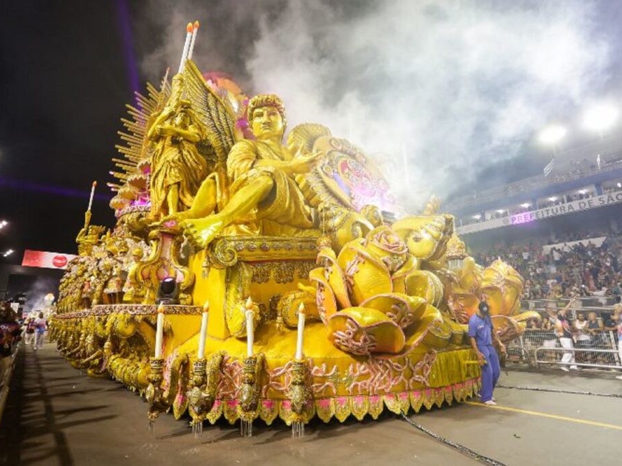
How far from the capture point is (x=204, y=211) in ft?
15.1

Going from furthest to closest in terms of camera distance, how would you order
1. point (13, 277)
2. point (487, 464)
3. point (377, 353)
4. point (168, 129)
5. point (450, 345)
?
1. point (13, 277)
2. point (168, 129)
3. point (450, 345)
4. point (377, 353)
5. point (487, 464)

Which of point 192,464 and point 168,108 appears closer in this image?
point 192,464

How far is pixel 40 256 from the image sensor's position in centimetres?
3002

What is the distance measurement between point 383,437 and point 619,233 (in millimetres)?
25843

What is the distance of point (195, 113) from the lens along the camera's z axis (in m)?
5.37

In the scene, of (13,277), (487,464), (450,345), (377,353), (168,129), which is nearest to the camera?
(487,464)

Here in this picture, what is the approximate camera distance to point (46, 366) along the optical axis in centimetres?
876

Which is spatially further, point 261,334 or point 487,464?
point 261,334

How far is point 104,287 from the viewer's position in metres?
6.33

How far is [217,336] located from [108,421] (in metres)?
1.27

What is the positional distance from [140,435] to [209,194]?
2882mm

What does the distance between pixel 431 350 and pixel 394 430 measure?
3.12 ft

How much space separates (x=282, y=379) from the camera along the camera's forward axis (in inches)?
117

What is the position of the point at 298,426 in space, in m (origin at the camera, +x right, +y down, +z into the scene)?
(-0.10, 1.61, 2.77)

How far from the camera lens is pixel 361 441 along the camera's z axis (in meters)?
2.63

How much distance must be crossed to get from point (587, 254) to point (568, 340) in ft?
53.8

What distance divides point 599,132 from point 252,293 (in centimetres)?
3465

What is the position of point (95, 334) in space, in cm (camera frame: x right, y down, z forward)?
(-325, 154, 515)

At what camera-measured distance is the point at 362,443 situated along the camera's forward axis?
259 cm

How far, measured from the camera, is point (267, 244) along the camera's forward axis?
3781 mm

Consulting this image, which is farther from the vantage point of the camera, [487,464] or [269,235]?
[269,235]

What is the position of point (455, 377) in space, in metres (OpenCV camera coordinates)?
(1.62, 1.62, 3.66)
